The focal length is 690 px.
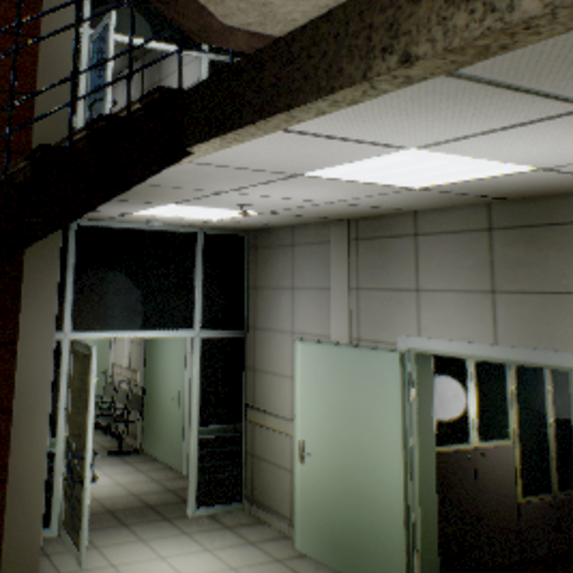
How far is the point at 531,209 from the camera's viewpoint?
212 inches

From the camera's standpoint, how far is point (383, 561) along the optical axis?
6.65m

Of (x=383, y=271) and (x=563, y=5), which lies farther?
(x=383, y=271)

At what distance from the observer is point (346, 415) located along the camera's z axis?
274 inches

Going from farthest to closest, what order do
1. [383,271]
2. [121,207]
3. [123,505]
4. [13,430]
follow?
[123,505] → [383,271] → [121,207] → [13,430]

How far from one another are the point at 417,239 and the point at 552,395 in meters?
2.58

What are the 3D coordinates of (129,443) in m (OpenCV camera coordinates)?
(-2.66, 2.50, 11.87)

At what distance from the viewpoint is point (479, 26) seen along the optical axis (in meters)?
1.72

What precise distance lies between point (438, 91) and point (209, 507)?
6.97 m

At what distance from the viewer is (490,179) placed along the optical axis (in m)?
4.50

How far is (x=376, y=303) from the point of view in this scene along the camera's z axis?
269 inches

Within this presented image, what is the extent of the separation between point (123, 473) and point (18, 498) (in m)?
4.79

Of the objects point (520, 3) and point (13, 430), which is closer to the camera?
point (520, 3)

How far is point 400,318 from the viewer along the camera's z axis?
259 inches

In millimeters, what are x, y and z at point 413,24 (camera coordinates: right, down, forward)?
(359, -753, 1912)

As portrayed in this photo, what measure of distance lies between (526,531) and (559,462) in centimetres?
79

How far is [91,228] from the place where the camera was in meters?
7.64

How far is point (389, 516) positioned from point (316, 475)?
0.94m

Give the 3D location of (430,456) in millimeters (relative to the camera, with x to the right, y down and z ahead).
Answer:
(1190, 1380, 6517)

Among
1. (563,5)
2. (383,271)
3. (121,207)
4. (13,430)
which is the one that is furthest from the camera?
(383,271)

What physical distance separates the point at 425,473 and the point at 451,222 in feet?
7.11

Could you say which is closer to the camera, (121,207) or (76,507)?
(121,207)

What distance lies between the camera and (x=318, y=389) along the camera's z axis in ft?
23.9
